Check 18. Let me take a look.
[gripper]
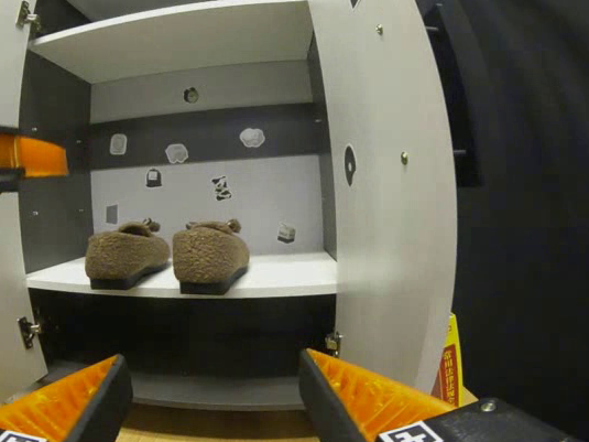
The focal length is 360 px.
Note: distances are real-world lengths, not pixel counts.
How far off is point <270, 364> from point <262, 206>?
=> Somewhere around 37.9 cm.
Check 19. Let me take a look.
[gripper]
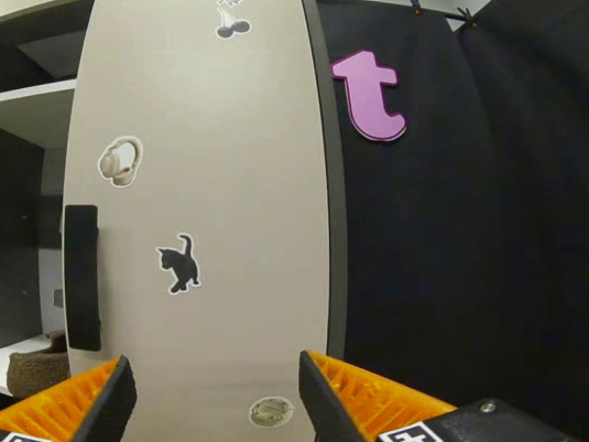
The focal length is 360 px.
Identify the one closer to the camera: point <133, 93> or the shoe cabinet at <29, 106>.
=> That would be point <133, 93>.
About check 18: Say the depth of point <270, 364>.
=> I'd estimate 57.0 cm.
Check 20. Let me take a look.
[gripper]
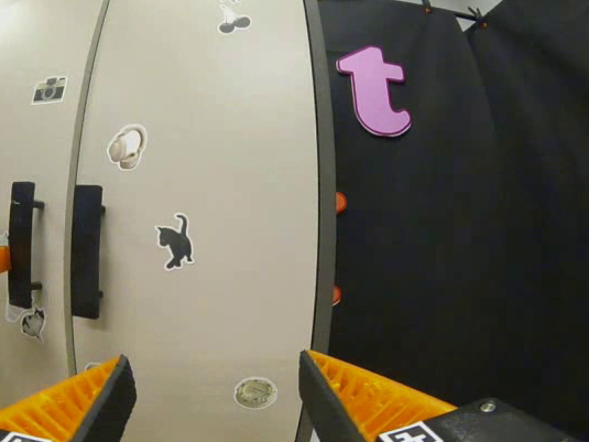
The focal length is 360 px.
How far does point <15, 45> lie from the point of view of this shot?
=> It's 30.9 cm away.
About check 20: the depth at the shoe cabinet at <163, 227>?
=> Approximately 31.4 cm.
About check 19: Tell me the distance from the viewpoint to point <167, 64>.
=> Looks like 30.9 cm.
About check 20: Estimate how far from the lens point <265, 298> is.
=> Depth: 31.9 cm.
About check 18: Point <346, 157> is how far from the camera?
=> Maybe 38.1 cm.
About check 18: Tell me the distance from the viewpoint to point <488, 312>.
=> About 86.8 cm.
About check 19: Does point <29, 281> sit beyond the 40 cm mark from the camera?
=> yes
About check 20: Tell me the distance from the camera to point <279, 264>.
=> Depth: 32.1 cm.
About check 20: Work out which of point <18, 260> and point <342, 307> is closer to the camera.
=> Point <18, 260> is nearer.
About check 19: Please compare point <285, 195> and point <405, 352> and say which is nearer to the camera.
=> Looks like point <285, 195>.
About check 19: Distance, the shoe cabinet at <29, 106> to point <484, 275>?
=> My estimate is 100.3 cm.
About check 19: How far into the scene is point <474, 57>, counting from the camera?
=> Approximately 83.6 cm.
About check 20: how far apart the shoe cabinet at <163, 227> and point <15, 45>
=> I'd say 37.4 cm.
